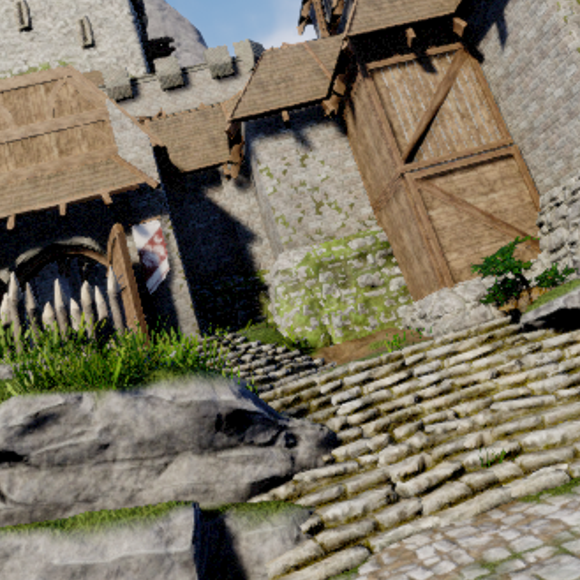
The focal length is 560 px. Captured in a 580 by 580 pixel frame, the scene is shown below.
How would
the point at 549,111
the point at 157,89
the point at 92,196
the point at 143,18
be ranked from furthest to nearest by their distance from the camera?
1. the point at 143,18
2. the point at 157,89
3. the point at 92,196
4. the point at 549,111

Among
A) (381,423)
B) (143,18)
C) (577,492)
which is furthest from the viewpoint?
(143,18)

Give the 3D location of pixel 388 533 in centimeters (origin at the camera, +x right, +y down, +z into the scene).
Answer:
(120, 288, 725)

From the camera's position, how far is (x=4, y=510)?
7032 mm

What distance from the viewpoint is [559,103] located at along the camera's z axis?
11.8 m

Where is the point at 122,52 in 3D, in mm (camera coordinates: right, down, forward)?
(-11683, -16736, 37589)

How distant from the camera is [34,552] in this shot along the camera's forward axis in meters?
6.24

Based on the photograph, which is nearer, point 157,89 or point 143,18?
point 157,89

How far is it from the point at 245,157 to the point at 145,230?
4.86 metres

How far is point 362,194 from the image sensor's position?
16.3 meters

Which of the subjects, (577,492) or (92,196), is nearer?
(577,492)

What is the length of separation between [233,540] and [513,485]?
3.65m

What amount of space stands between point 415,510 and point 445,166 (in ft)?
27.5

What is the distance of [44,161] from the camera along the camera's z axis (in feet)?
51.6

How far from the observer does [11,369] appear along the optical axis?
856cm

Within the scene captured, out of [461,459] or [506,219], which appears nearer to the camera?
[461,459]

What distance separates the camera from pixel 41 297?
23115mm

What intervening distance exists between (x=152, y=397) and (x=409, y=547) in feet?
11.8

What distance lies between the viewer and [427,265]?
1356cm

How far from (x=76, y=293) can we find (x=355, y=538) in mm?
22598

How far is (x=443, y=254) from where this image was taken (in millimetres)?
13057

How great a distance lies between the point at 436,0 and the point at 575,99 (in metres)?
5.10

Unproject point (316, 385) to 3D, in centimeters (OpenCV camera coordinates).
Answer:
(48, 166, 1059)
